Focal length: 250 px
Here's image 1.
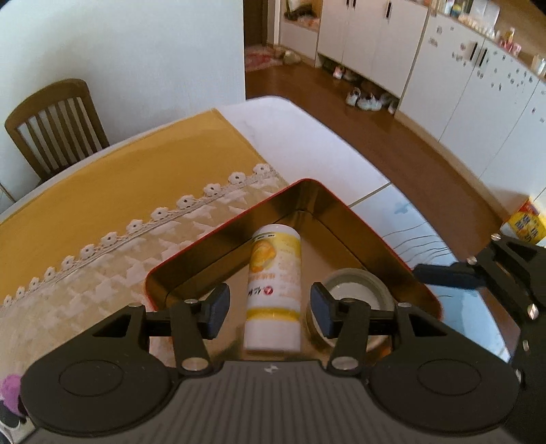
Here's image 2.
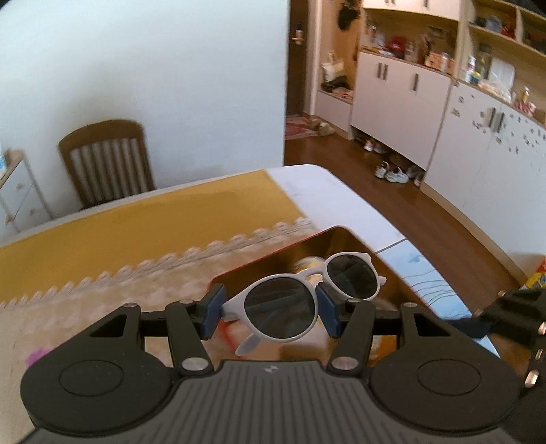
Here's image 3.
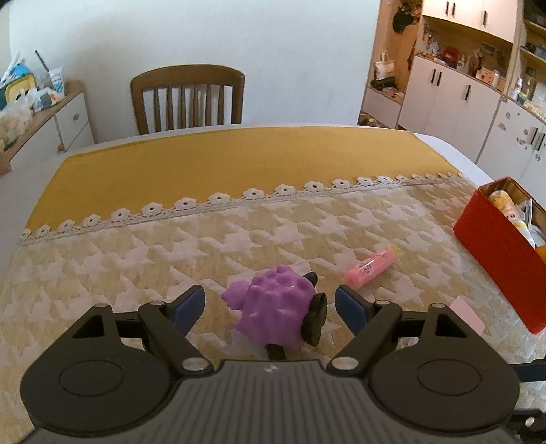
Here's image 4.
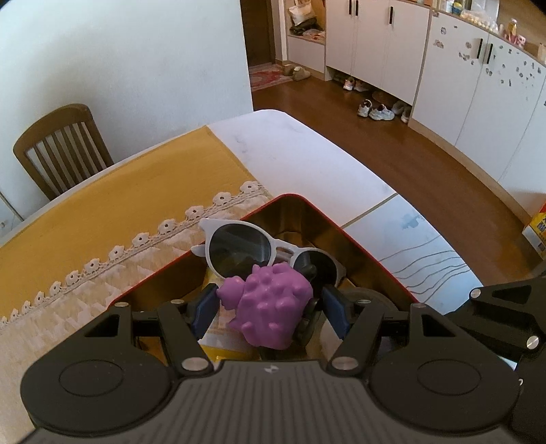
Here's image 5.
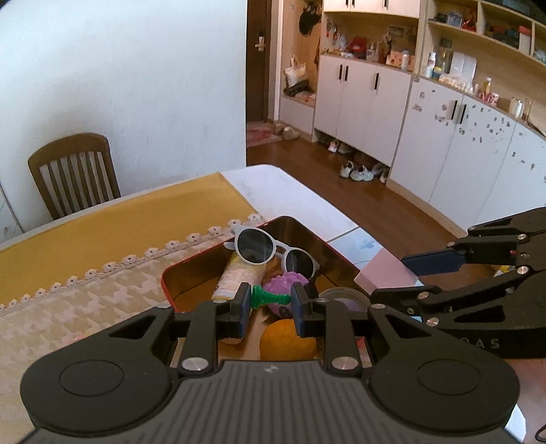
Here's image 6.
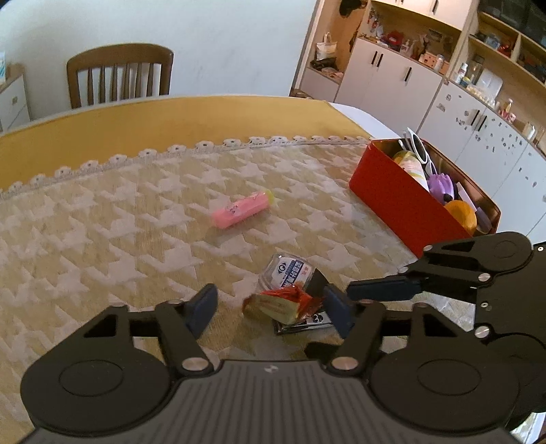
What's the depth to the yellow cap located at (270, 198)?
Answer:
232 millimeters
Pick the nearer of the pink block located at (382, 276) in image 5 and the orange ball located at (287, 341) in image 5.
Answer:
The pink block
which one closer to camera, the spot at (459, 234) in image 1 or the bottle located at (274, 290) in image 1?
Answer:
The bottle located at (274, 290) in image 1
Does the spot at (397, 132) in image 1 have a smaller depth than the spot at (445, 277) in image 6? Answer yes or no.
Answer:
No
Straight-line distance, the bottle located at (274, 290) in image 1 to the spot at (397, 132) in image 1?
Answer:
1831 millimeters
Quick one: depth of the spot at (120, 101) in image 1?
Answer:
809 millimeters
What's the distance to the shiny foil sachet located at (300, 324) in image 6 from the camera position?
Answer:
158 millimeters
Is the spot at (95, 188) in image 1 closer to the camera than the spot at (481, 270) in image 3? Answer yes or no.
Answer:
No
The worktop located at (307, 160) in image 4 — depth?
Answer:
324 millimeters
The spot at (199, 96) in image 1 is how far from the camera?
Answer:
1019 millimeters
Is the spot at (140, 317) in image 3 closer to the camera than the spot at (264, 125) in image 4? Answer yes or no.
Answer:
Yes
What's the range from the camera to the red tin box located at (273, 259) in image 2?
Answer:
276 millimeters
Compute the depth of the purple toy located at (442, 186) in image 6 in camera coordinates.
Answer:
274 millimeters
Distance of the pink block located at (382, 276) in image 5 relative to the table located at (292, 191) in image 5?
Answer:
338 millimeters
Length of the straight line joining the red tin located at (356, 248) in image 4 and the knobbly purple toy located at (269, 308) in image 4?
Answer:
82 millimeters
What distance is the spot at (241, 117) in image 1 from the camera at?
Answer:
387 millimeters
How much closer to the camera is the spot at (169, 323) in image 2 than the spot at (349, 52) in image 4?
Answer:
1604 millimeters
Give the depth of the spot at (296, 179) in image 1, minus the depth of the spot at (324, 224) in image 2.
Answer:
-79 millimeters
